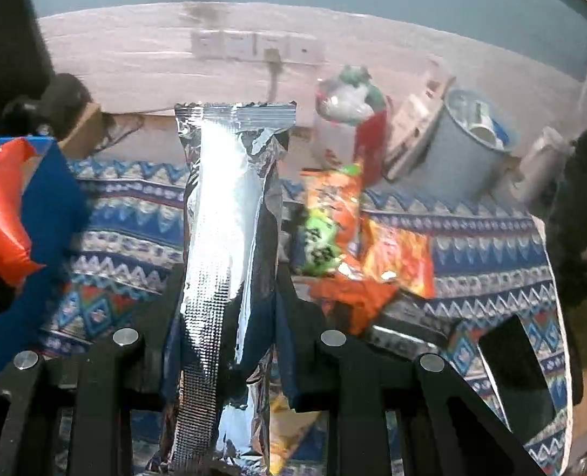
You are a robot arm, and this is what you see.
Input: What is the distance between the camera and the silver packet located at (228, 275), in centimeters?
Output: 10.1 cm
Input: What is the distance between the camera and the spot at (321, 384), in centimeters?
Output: 7.4 cm
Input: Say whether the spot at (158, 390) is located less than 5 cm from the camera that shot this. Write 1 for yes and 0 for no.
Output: 0
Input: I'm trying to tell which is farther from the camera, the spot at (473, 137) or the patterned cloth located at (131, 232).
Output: the spot at (473, 137)
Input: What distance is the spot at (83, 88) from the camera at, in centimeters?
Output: 82.7 cm
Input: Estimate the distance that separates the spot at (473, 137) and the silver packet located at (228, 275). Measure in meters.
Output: 0.773 m
